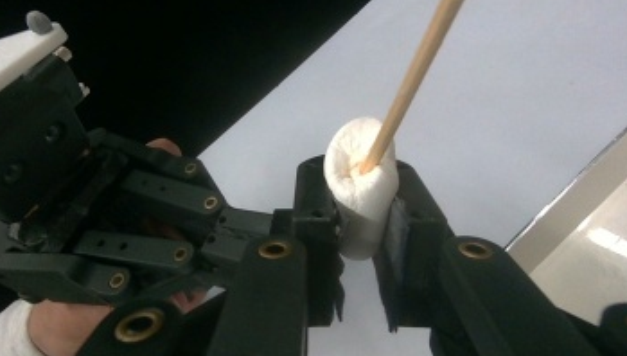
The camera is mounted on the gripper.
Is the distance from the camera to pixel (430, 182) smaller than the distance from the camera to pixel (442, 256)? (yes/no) No
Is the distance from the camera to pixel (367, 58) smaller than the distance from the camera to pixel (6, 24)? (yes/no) Yes
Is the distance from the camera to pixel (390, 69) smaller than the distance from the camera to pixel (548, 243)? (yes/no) No
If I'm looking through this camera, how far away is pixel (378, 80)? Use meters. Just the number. 0.346
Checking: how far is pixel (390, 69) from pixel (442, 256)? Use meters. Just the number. 0.300
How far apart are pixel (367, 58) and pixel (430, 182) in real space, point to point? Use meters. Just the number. 0.179
